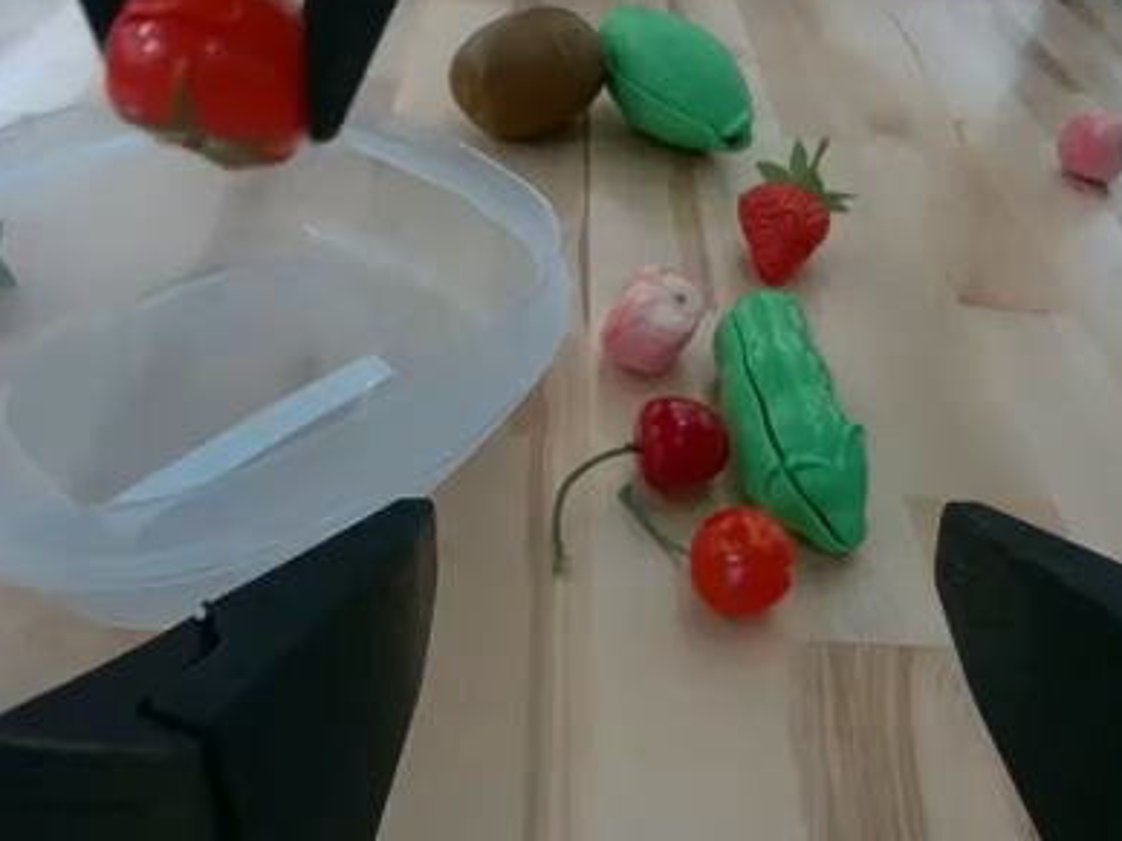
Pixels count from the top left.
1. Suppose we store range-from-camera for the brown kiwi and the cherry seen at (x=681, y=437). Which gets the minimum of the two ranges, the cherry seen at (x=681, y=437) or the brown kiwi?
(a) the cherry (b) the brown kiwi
a
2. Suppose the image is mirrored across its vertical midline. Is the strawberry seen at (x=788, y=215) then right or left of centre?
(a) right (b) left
b
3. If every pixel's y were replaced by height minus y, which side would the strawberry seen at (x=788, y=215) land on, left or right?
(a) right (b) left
a
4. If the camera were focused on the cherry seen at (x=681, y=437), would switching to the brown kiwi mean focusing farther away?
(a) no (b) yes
b
